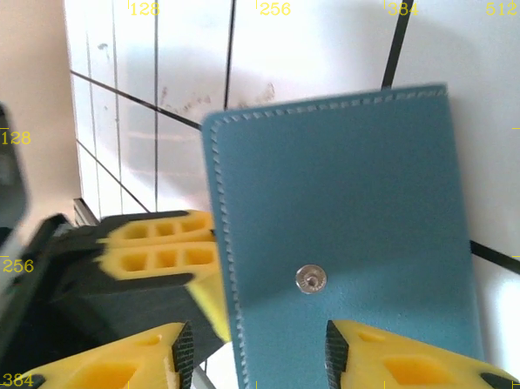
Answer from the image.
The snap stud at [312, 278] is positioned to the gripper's right.
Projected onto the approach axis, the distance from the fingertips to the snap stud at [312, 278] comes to 0.015 m.
